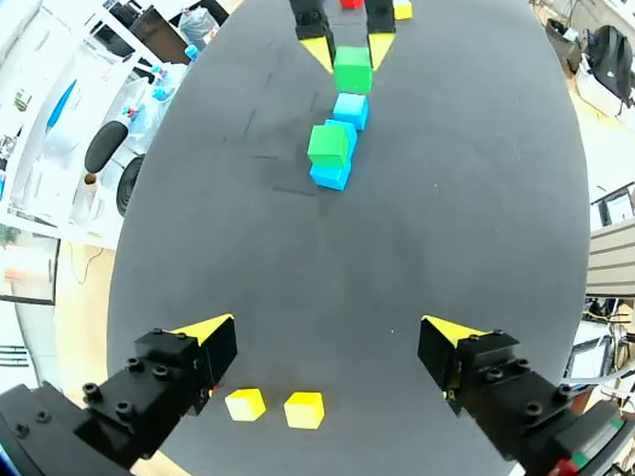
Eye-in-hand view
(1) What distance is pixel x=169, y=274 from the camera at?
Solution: around 0.302 m
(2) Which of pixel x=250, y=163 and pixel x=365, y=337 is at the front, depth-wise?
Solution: pixel x=365, y=337
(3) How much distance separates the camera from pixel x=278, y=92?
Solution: around 0.305 m
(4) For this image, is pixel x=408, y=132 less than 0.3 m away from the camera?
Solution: yes
